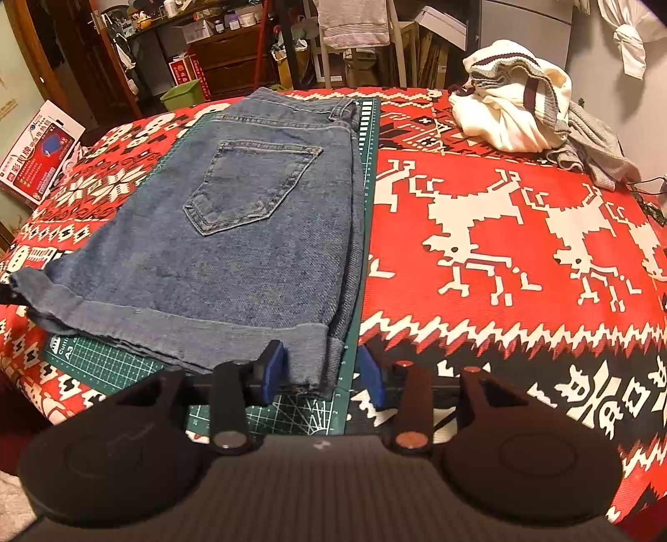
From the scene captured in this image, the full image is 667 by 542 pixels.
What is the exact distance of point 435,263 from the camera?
0.213 meters

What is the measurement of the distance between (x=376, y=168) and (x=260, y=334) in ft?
0.656

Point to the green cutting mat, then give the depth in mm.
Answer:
[125, 367], 192 mm

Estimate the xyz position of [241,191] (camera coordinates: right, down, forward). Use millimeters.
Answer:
(-72, -76, 268)

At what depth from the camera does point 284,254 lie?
0.711 feet

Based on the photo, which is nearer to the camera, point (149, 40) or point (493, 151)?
point (493, 151)

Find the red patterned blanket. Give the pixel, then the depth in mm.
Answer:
(500, 234), 219 mm

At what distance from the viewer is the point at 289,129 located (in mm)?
311

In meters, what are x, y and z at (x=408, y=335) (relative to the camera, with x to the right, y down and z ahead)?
(0.054, 0.037, 0.184)

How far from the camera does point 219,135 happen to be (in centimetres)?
31.9

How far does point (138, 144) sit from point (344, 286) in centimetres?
48.8

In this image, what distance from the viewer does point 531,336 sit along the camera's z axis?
0.165 m

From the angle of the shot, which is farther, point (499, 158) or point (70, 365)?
point (499, 158)

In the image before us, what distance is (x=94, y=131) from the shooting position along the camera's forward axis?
2.109 meters

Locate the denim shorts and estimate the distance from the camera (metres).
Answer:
(234, 234), 0.236 metres

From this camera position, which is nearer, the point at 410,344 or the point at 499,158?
the point at 410,344

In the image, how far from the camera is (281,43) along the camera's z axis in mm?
1369

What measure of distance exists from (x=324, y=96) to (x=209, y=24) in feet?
5.306

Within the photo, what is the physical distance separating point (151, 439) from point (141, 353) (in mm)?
168

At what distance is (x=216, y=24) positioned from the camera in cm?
129.3
